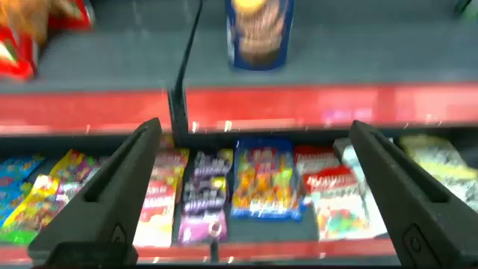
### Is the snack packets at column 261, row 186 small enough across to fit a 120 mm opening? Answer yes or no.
no

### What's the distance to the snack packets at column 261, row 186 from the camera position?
~585 mm

